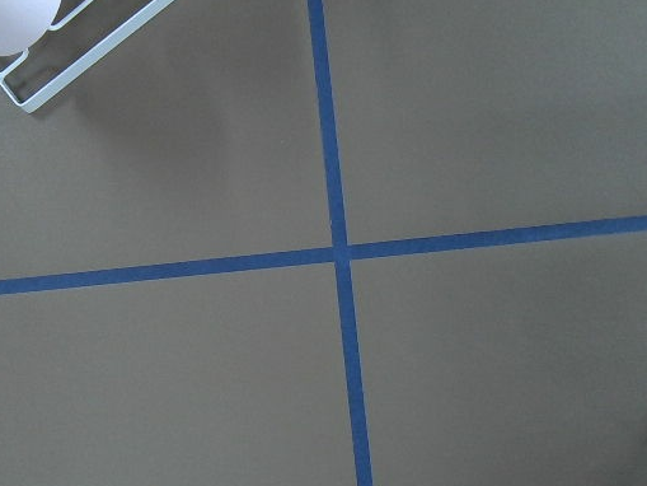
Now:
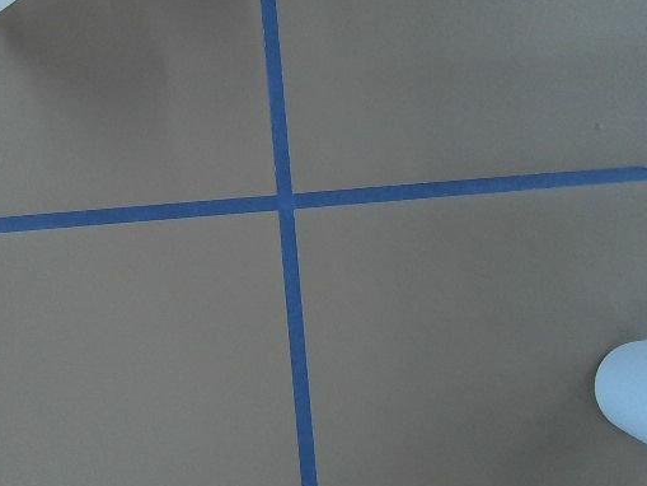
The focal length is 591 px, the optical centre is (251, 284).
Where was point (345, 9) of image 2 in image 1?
[396, 65]
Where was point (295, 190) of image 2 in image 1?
[350, 241]
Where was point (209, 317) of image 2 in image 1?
[268, 366]
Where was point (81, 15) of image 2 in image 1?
[145, 82]
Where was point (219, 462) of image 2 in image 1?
out of view
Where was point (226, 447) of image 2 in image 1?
out of view
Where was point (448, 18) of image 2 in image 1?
[500, 69]
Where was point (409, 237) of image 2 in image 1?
[466, 285]
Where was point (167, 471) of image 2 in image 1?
out of view
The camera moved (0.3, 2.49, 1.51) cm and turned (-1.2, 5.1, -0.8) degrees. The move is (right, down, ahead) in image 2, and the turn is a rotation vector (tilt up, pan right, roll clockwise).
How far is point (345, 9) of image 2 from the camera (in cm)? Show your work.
Match in image 1: (396, 65)
Lens distortion: small
With the camera's turn undone = (396, 65) rotated by (1.2, -5.1, 0.8) degrees = (345, 57)
Parallax in y = 57 − 9 = 48 px
Pixels from centre = 57 − 284 = -227 px
Depth = (focal length × move down − pixels from centre × move ahead) / parallax = (591 × 2.49 − (-227) × 1.51) / 48 = (1471.59 − (-342.77)) / 48 = 1814.36 / 48 = 37.8 cm
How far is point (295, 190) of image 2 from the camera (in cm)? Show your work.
Match in image 1: (350, 241)
Lens distortion: small
With the camera's turn undone = (350, 241) rotated by (1.2, -5.1, 0.8) degrees = (297, 230)
Parallax in y = 230 − 190 = 40 px
Pixels from centre = 230 − 284 = -54 px
Depth = (focal length × move down − pixels from centre × move ahead) / parallax = (591 × 2.49 − (-54) × 1.51) / 40 = (1471.59 − (-81.54)) / 40 = 1553.13 / 40 = 38.8 cm
